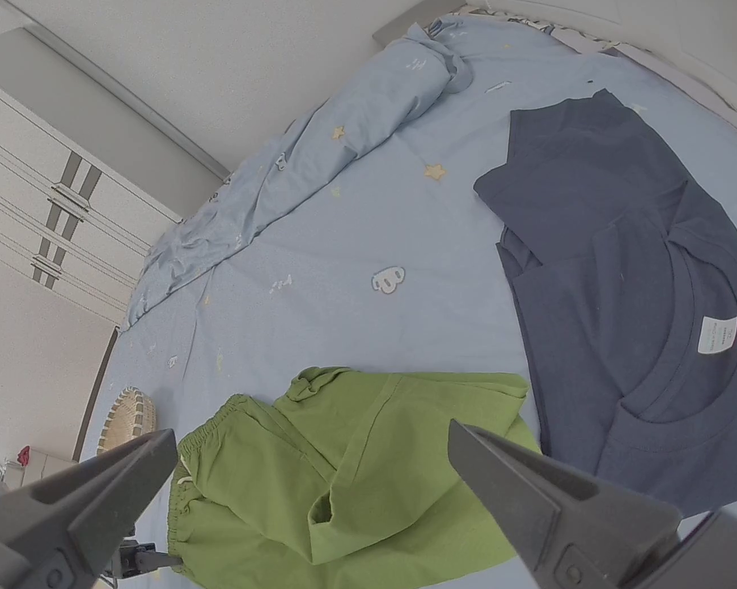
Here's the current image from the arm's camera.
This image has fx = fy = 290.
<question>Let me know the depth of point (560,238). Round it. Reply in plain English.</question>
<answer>In this image, the depth of point (560,238) is roughly 28 cm.</answer>
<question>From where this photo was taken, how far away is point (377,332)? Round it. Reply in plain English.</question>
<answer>The distance from the camera to point (377,332) is 36 cm.</answer>
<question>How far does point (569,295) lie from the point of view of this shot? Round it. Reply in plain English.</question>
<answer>Point (569,295) lies at roughly 25 cm from the camera.</answer>
